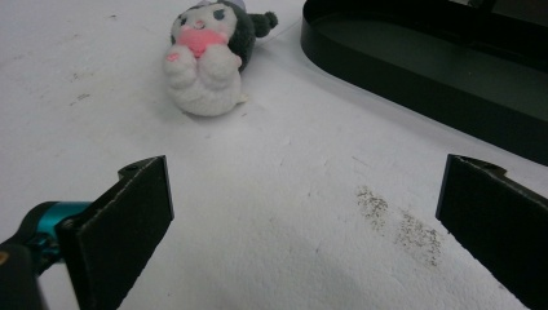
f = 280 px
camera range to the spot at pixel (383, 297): 13.0 centimeters
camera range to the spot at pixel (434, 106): 20.7 centimeters
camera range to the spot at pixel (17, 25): 29.0 centimeters
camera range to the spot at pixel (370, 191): 16.8 centimeters
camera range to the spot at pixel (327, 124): 20.6 centimeters
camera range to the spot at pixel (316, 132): 20.0 centimeters
